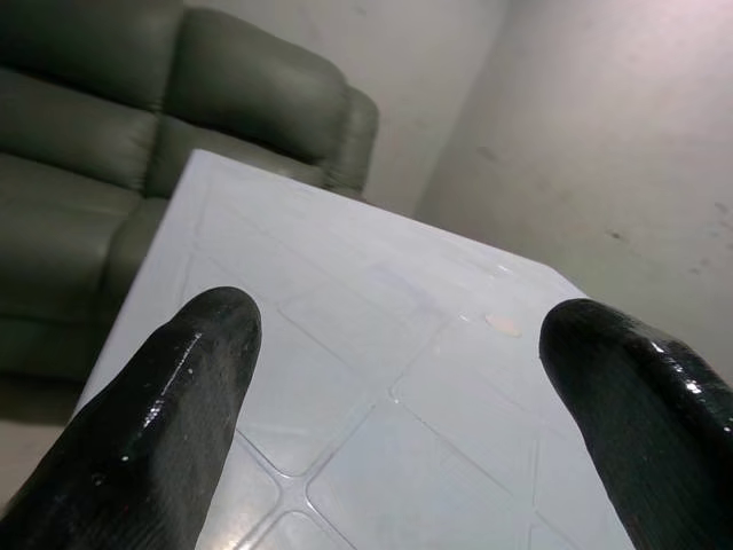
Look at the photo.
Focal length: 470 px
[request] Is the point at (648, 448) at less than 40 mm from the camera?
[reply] no
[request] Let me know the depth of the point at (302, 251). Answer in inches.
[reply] 20.4 in
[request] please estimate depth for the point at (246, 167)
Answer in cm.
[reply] 74.1 cm
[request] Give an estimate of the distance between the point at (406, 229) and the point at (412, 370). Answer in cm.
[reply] 46.2 cm
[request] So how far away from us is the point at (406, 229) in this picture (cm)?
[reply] 80.4 cm
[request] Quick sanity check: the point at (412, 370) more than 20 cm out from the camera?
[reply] yes
